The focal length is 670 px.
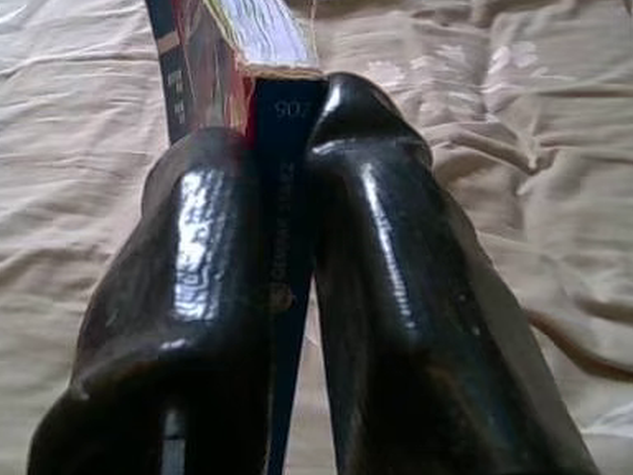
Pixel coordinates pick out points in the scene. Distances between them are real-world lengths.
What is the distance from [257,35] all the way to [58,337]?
0.342m

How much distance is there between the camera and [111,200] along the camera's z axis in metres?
0.467

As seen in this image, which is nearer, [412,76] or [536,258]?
[536,258]

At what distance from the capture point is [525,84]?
54.6 cm

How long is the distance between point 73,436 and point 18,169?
1.580 ft

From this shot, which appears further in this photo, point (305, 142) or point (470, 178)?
point (470, 178)

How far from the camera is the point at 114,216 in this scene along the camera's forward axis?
1.497 feet

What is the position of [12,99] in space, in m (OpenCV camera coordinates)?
(-0.272, -0.122, 0.555)

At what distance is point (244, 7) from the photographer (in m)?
0.113

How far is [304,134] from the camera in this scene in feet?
0.288

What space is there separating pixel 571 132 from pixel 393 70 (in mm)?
154

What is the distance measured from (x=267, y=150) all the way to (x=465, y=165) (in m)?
0.408

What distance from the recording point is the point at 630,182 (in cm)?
46.5

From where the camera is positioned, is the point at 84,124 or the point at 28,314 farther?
the point at 84,124

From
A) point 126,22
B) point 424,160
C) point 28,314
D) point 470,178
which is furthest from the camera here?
point 126,22

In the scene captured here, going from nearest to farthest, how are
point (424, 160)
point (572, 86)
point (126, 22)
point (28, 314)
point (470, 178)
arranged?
point (424, 160)
point (28, 314)
point (470, 178)
point (572, 86)
point (126, 22)

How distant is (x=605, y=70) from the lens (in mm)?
547

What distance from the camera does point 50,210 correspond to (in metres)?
0.462

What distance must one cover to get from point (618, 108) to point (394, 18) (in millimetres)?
213

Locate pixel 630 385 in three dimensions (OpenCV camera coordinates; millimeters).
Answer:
(165, 78, 365)

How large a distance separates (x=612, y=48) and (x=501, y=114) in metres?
0.127

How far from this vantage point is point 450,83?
1.806 ft

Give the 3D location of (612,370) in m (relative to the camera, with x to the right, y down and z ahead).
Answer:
(0.159, 0.071, 0.373)
